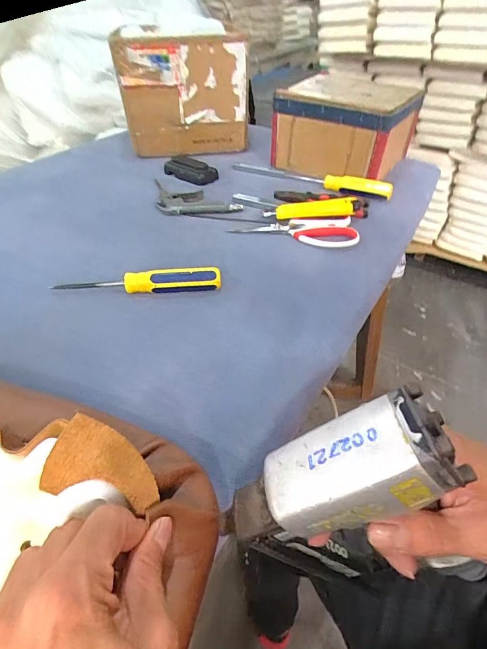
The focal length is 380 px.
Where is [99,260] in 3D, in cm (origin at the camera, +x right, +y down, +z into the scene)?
(-19.2, -8.5, 50.6)

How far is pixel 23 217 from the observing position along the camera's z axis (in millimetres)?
578

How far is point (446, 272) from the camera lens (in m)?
1.763

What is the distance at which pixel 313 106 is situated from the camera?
0.650 metres

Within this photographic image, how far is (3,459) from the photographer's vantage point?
0.244 m

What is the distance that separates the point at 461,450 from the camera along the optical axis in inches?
8.19

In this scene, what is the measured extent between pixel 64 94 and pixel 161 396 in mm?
1374

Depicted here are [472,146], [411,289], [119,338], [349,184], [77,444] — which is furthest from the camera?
[411,289]

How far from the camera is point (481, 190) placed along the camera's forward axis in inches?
59.11

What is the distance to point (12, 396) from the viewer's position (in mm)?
292

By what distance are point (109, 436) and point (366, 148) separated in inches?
24.56

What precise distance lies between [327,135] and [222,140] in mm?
246

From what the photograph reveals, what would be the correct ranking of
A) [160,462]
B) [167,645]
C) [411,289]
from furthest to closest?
[411,289] > [160,462] > [167,645]

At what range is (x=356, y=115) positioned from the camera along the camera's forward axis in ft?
2.011

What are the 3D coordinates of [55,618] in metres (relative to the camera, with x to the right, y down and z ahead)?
(-0.067, 0.105, 0.133)

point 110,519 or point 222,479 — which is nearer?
point 110,519

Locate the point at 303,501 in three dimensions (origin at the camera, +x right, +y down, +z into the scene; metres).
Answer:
(0.029, 0.086, 0.181)

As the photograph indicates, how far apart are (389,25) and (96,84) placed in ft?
3.101

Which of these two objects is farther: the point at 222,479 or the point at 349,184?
the point at 349,184

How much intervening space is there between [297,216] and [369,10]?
1.125m

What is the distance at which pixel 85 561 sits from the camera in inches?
6.00

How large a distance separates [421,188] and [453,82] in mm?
880
